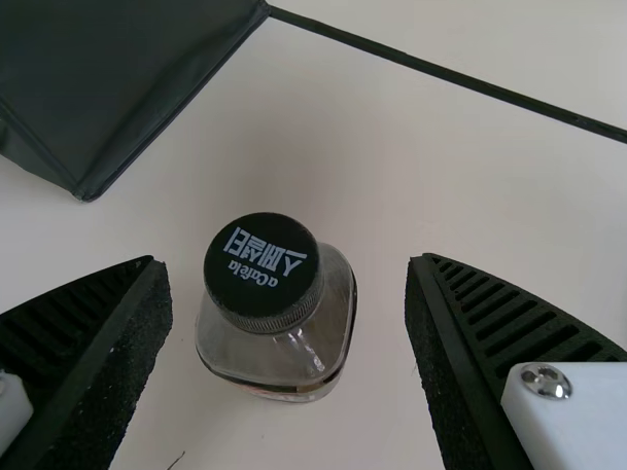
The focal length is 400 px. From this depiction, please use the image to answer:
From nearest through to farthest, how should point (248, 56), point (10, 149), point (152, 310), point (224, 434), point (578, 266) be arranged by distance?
point (152, 310) < point (224, 434) < point (578, 266) < point (10, 149) < point (248, 56)

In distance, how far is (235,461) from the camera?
0.251 meters

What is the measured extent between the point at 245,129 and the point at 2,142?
8.00 inches

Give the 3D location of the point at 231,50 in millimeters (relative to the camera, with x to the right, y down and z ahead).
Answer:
(-84, -189, 407)

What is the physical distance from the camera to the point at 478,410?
0.070 meters

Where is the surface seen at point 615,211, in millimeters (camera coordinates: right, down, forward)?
(250, -20, 329)

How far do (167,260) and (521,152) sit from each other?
0.316 meters

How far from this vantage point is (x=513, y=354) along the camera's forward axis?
7.9 centimetres

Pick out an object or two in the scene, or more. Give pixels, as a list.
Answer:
- black-capped bottle (279, 350)

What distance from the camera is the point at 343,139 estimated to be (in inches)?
14.22

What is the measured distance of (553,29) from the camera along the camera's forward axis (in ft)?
1.401

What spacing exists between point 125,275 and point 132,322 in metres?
0.019

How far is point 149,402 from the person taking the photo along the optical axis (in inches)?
10.46

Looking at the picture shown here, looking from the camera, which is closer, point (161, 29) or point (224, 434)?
point (224, 434)

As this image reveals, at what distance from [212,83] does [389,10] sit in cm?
21.5

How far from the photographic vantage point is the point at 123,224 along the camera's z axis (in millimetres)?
324

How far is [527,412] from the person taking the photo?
6.3 centimetres
